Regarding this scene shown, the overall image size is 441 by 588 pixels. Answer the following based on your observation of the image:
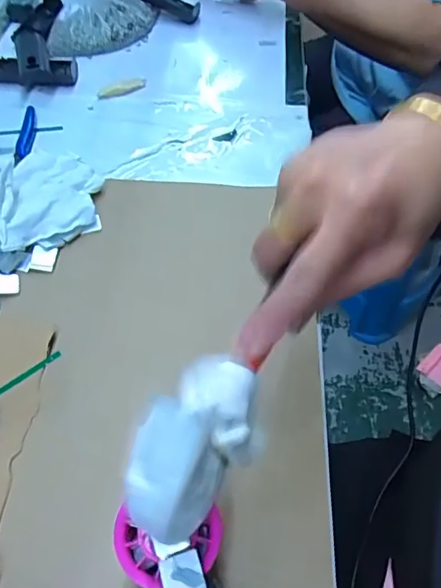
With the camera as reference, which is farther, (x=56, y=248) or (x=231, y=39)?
(x=231, y=39)

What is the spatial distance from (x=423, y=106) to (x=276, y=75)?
393 mm

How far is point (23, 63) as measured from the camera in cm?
57.6

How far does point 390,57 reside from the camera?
2.188 ft

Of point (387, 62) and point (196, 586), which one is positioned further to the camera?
point (387, 62)

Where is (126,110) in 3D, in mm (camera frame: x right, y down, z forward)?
(-109, -211, 571)

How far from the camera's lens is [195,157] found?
53.2 centimetres

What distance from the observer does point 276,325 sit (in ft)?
0.801

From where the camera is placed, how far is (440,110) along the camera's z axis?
27.4 centimetres

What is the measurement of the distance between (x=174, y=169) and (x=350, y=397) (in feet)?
2.708

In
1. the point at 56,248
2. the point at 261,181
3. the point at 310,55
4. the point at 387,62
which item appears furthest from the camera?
the point at 310,55

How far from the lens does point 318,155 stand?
25.9cm

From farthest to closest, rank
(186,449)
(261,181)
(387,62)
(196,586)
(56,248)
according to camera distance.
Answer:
(387,62)
(261,181)
(56,248)
(196,586)
(186,449)

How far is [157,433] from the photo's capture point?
0.621 feet

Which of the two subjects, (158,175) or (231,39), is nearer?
(158,175)

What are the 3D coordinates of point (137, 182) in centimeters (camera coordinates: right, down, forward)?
(-8.4, -11.3, 50.0)

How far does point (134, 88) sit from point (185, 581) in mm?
537

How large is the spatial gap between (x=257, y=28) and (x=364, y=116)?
0.226 metres

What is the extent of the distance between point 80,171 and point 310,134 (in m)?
0.252

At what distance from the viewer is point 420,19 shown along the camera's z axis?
617 millimetres

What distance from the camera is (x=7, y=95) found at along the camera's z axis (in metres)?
0.585

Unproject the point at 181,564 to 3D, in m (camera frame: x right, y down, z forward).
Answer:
(-0.020, 0.137, 0.244)
